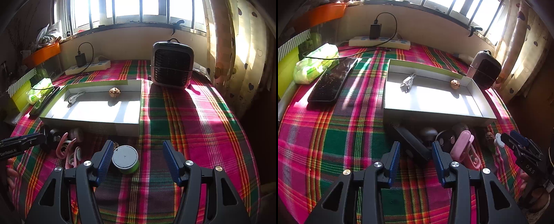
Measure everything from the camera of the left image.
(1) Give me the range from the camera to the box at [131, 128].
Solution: 17.1 centimeters
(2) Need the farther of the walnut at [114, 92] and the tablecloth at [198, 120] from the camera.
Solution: The walnut
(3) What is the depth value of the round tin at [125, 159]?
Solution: 12.6 centimeters
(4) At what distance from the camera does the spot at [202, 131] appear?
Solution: 18.4 centimeters
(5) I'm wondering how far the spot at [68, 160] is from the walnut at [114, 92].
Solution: 18.3 centimeters
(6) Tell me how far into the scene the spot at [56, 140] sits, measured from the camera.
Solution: 15.5 centimeters
